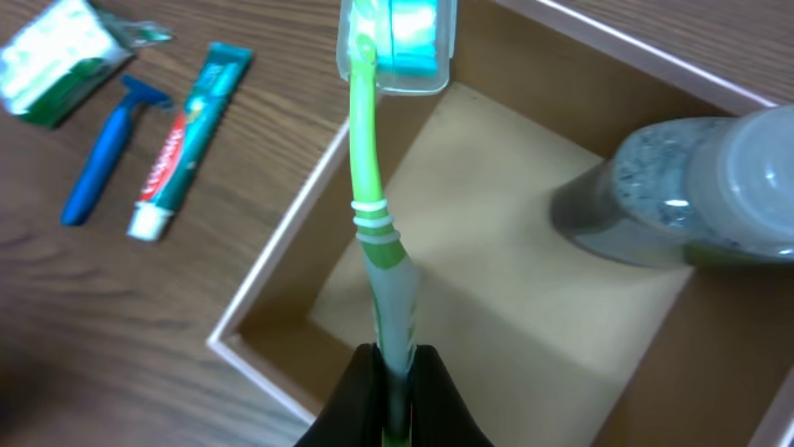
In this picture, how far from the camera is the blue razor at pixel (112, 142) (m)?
Approx. 0.277 m.
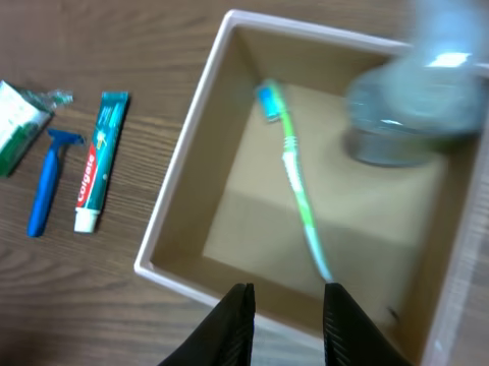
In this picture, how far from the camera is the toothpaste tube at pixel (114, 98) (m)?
Approx. 0.343 m.
